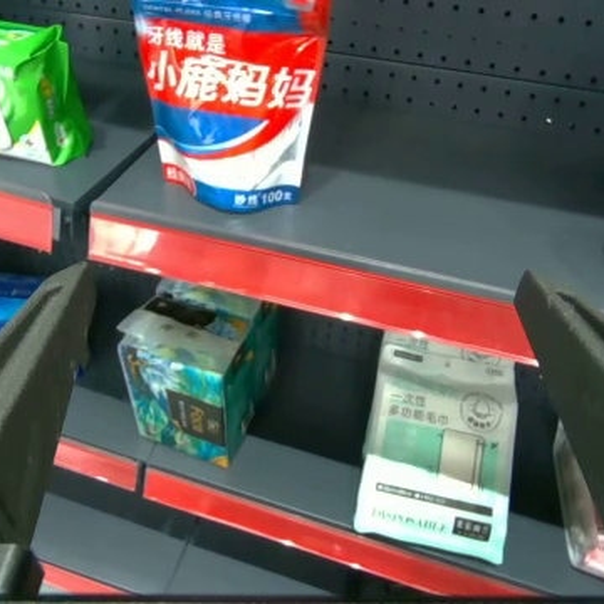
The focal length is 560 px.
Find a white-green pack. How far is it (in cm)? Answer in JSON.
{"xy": [433, 492], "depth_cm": 63.2}
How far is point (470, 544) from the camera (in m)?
0.615
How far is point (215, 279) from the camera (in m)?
0.422
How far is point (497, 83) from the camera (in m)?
0.548
